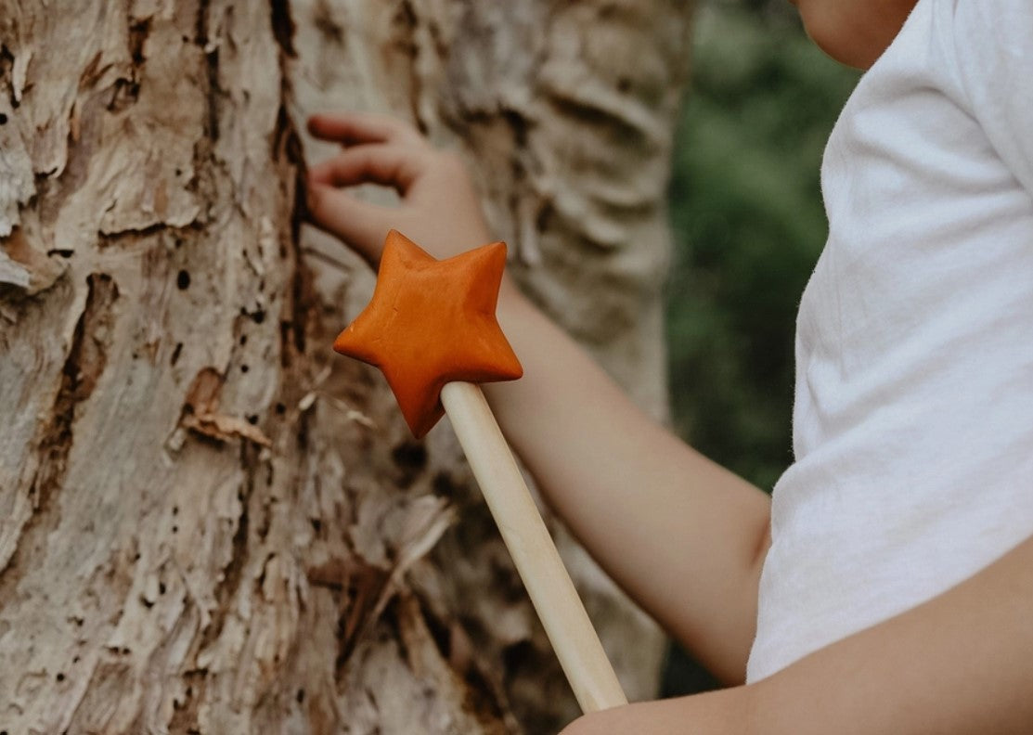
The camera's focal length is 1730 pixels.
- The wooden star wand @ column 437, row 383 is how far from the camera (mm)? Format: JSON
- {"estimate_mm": 630}
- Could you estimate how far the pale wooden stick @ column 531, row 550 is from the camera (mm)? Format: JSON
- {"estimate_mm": 604}
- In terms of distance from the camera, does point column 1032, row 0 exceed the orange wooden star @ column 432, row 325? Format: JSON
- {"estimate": false}
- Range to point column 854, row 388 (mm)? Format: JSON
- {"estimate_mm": 568}
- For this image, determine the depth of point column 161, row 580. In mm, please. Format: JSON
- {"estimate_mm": 654}
